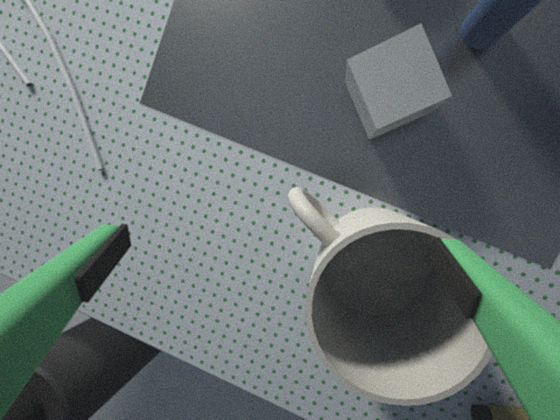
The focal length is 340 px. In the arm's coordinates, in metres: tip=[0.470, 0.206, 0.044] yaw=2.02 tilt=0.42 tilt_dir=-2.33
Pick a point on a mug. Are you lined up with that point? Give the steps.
Mug: at (385, 307)
Going straight down, the gripper lands at: (302, 219)
Error right in the image ≈ 0.057 m
Error up in the image ≈ -0.072 m
Image right, in the arm's axes = (cos(yaw), sin(yaw)) = (cos(2.02), sin(2.02)) = (-0.434, 0.901)
Image up, in the arm's axes = (-sin(yaw), cos(yaw)) = (-0.901, -0.434)
Move = error right × image right + error up × image up = 0.057 × (-0.434, 0.901) + (-0.072) × (-0.901, -0.434) = (0.040, 0.083) m
Goal = tip + move = (0.470, 0.206) + (0.040, 0.083) = (0.510, 0.289) m
Length of the move = √(0.040² + 0.083²) = 0.092 m
Lined up (within 0.02 m)? 0.092 ≥ 0.02, so no
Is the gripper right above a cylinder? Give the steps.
Cylinder: at (493, 20)
Going straight down, the gripper lands at: (302, 219)
Error right in the image ≈ 0.102 m
Error up in the image ≈ 0.120 m
Image right, in the arm's axes = (cos(yaw), sin(yaw)) = (cos(2.02), sin(2.02)) = (-0.434, 0.901)
Image up, in the arm's axes = (-sin(yaw), cos(yaw)) = (-0.901, -0.434)
Move = error right × image right + error up × image up = 0.102 × (-0.434, 0.901) + 0.120 × (-0.901, -0.434) = (-0.152, 0.040) m
Goal = tip + move = (0.470, 0.206) + (-0.152, 0.040) = (0.318, 0.246) m
Length of the move = √((-0.152)² + 0.040²) = 0.157 m
Lined up (within 0.02 m)? 0.157 ≥ 0.02, so no
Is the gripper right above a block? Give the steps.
Block: at (395, 81)
Going straight down, the gripper lands at: (302, 219)
Error right in the image ≈ 0.048 m
Error up in the image ≈ 0.083 m
Image right, in the arm's axes = (cos(yaw), sin(yaw)) = (cos(2.02), sin(2.02)) = (-0.434, 0.901)
Image up, in the arm's axes = (-sin(yaw), cos(yaw)) = (-0.901, -0.434)
Move = error right × image right + error up × image up = 0.048 × (-0.434, 0.901) + 0.083 × (-0.901, -0.434) = (-0.096, 0.007) m
Goal = tip + move = (0.470, 0.206) + (-0.096, 0.007) = (0.374, 0.213) m
Length of the move = √((-0.096)² + 0.007²) = 0.096 m
Lined up (within 0.02 m)? 0.096 ≥ 0.02, so no
